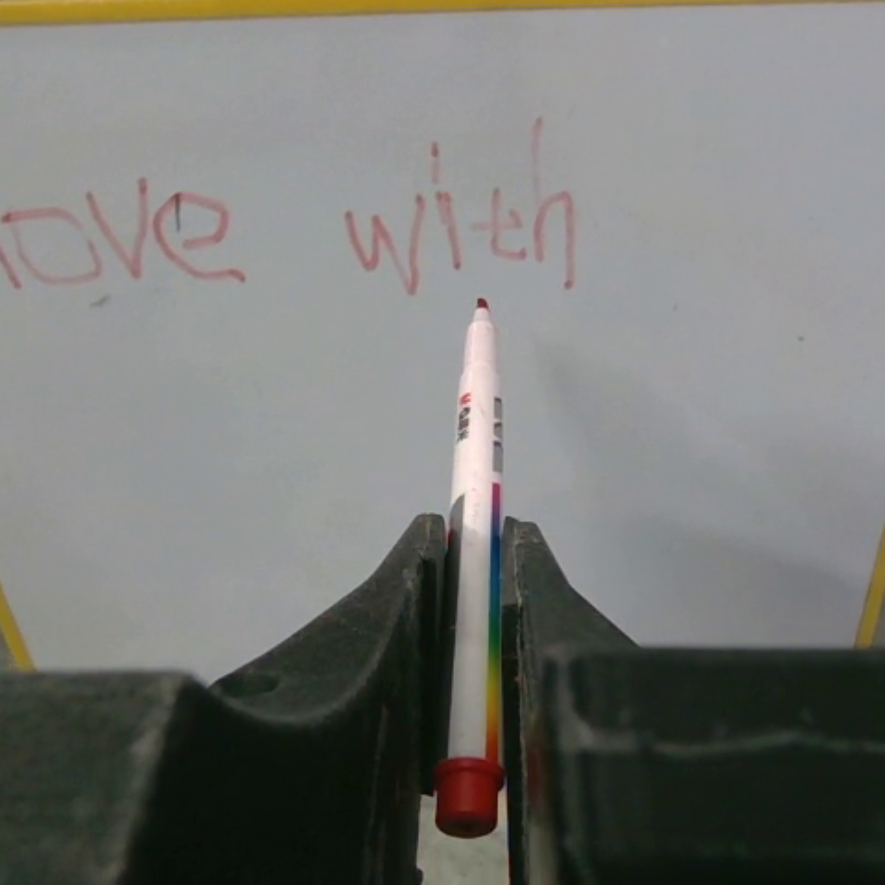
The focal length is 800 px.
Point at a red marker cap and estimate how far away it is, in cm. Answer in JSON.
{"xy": [467, 775], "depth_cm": 10.9}
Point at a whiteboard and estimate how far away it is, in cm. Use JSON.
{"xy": [684, 176], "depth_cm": 24.1}
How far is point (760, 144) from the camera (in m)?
0.237
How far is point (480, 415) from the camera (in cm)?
16.9
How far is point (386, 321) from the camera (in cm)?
25.7
